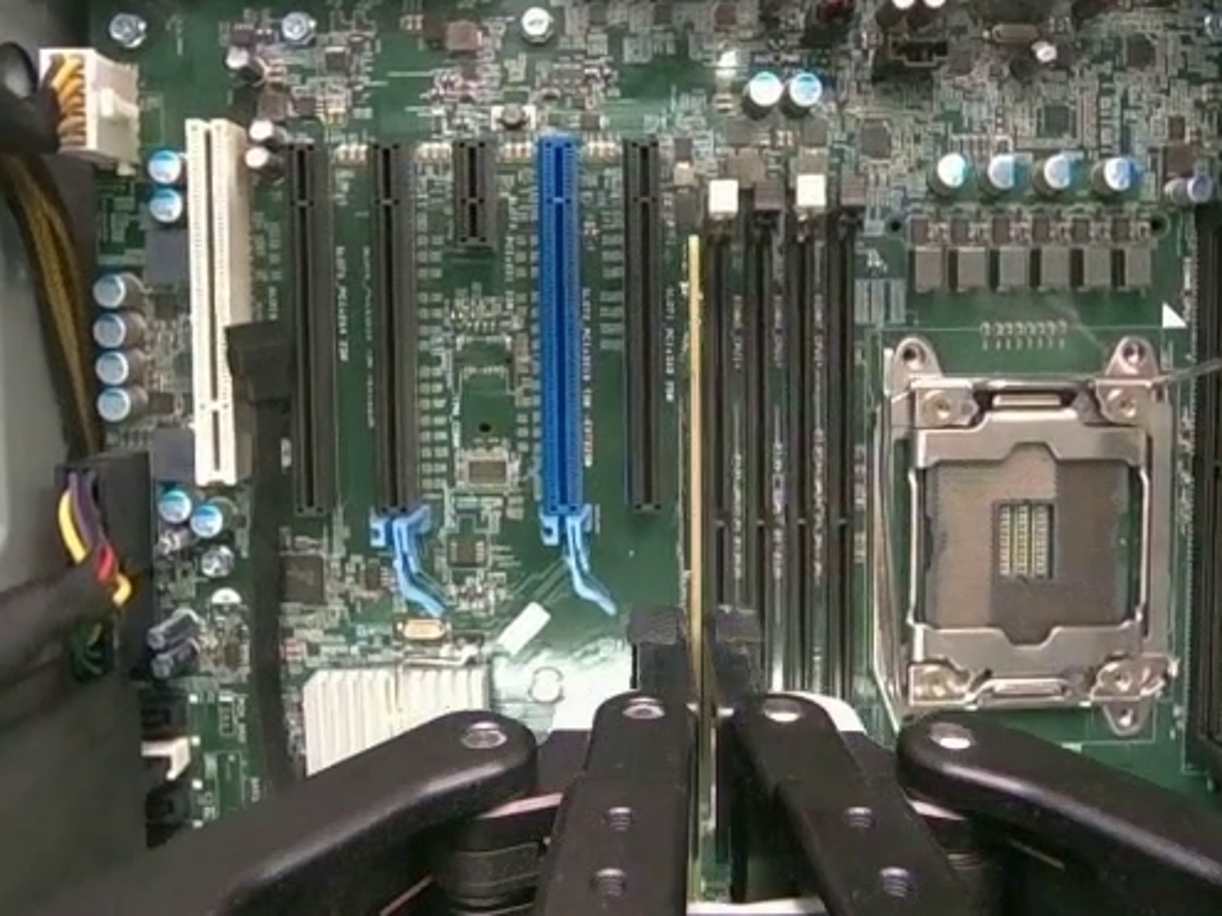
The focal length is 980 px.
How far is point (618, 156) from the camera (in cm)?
24.1
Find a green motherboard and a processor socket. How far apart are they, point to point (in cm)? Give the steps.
Green motherboard: at (440, 134), depth ≈ 24.0 cm
Processor socket: at (1023, 487), depth ≈ 24.3 cm
Offset in the image plane ≈ 17.0 cm
Depth offset = 24.3 − 24.0 = 0.3 cm
Distance = √(offset in the image plane² + depth offset²) = √(17.0² + 0.3²) = 17.0 cm
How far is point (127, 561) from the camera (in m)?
0.224
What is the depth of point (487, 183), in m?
0.233
